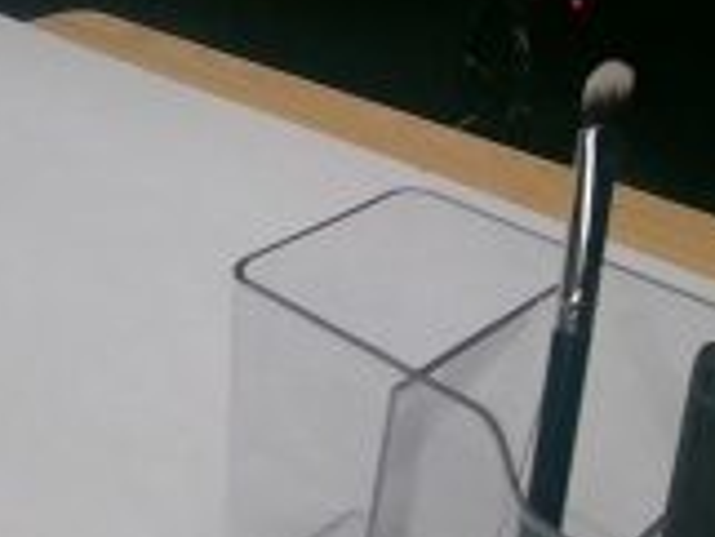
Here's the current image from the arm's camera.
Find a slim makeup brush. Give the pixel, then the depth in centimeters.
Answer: 552,432, 20 centimeters
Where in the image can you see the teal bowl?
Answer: I can't spot any teal bowl.
